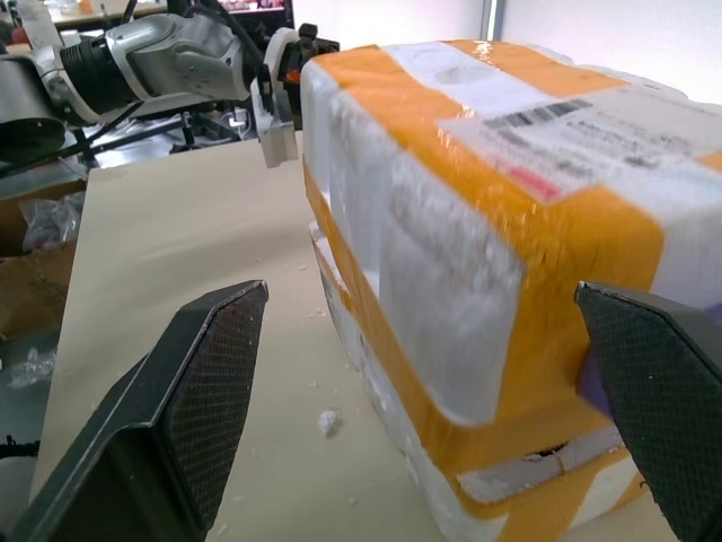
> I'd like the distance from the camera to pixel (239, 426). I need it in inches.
About 3.3 in.
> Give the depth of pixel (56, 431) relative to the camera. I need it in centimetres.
Around 34.3 cm.
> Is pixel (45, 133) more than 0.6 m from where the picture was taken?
no
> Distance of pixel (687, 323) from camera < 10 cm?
yes
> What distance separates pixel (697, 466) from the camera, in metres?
It's about 0.066 m away.
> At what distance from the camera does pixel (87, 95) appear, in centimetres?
Roughly 36.2 cm.
